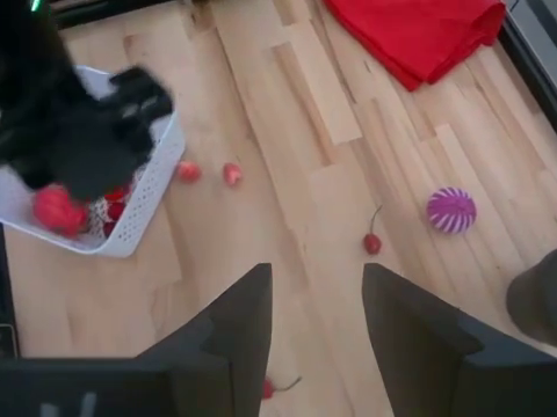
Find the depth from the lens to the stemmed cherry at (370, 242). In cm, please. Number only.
44.9
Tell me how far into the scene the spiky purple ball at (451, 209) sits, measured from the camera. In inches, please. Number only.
16.8
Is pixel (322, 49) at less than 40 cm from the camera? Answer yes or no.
No
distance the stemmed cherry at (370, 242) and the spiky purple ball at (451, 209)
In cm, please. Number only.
10.0
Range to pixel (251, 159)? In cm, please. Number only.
49.4
